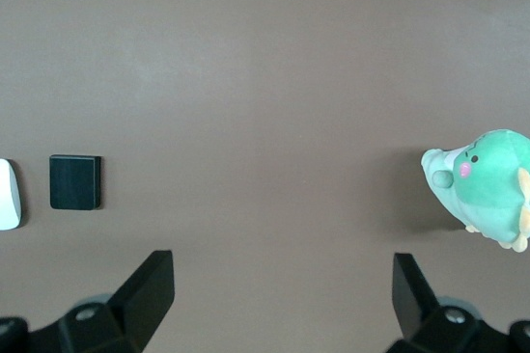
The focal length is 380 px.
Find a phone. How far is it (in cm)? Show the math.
Location: (75, 182)
Endpoints: (75, 155), (75, 209)
Apparent size = 209 - 155 = 54 px
True size ≈ 8.4 cm
Depth = focal length · true size / apparent size = 380 · 8.4 / 54 = 59.1 cm
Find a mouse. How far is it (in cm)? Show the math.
Location: (9, 194)
Endpoints: (11, 164), (11, 229)
Apparent size = 229 - 164 = 65 px
True size ≈ 10.2 cm
Depth = focal length · true size / apparent size = 380 · 10.2 / 65 = 59.6 cm
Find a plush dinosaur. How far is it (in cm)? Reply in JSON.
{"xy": [492, 188], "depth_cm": 39.1}
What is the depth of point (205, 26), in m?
0.566
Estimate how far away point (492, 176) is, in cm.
39.2
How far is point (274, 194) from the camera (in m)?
0.575
